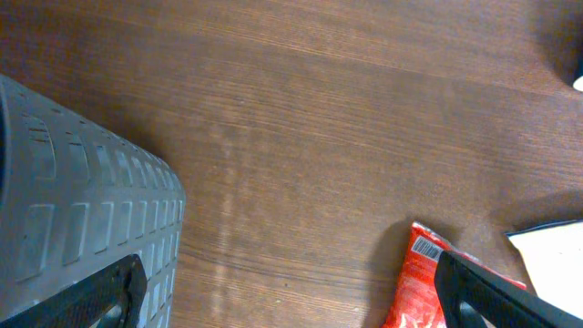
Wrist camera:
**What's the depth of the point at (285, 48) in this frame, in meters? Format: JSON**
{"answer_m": 0.367}

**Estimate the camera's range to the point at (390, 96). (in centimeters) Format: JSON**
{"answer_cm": 35.9}

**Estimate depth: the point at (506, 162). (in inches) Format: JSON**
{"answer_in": 13.7}

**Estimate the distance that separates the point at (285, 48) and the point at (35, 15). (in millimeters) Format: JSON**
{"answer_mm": 326}

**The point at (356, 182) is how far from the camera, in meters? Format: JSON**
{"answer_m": 0.349}

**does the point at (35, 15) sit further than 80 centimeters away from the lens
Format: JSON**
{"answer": false}

